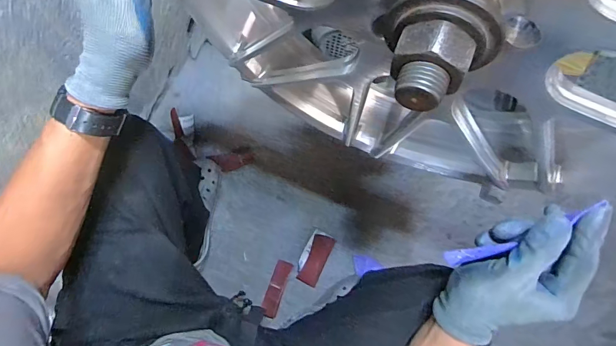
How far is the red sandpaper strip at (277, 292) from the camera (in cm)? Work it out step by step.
Opposite edges: (286, 261), (266, 317)
Physical size ≈ 13.7 cm
Size in pixels = √((286 − 266)² + (317 − 261)²) = 59 px
Focal length ≈ 370 px
Depth = focal length × physical size / size in pixels = 370 × 13.7 / 59 = 85.9 cm
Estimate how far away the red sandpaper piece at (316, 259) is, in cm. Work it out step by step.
Opposite edges: (325, 234), (302, 282)
Physical size ≈ 12.7 cm
Size in pixels = √((325 − 302)² + (282 − 234)²) = 53 px
Depth = focal length × physical size / size in pixels = 370 × 12.7 / 53 = 88.7 cm
